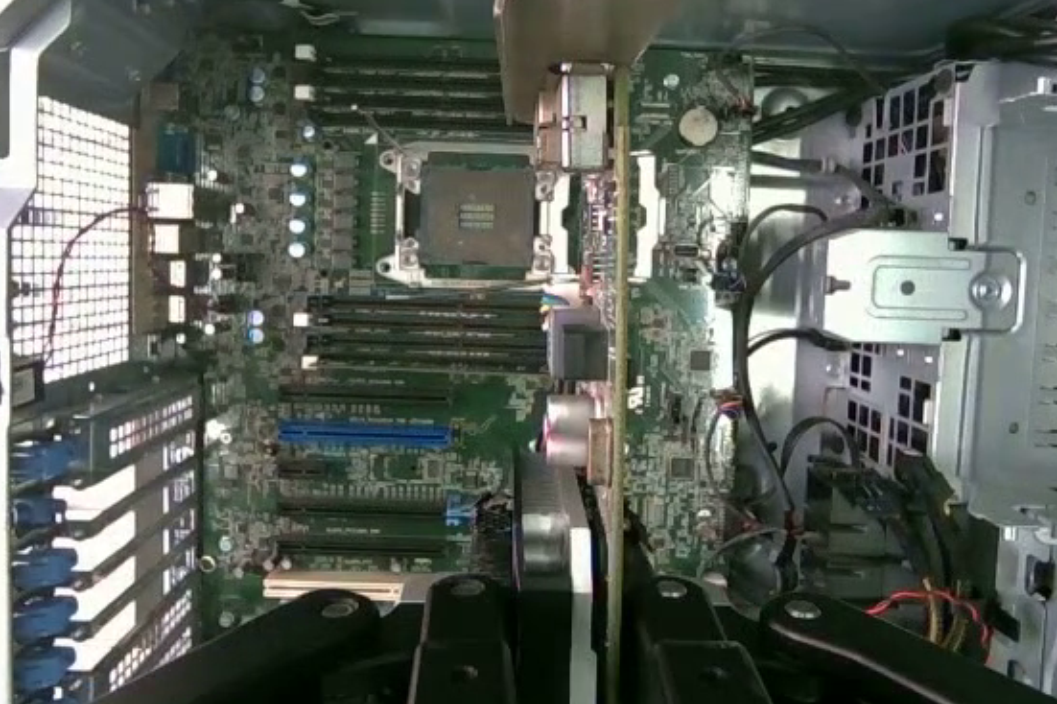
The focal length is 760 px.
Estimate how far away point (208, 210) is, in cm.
38.5
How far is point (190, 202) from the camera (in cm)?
36.4
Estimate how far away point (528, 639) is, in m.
0.110
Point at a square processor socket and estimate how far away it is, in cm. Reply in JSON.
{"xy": [478, 213], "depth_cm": 39.3}
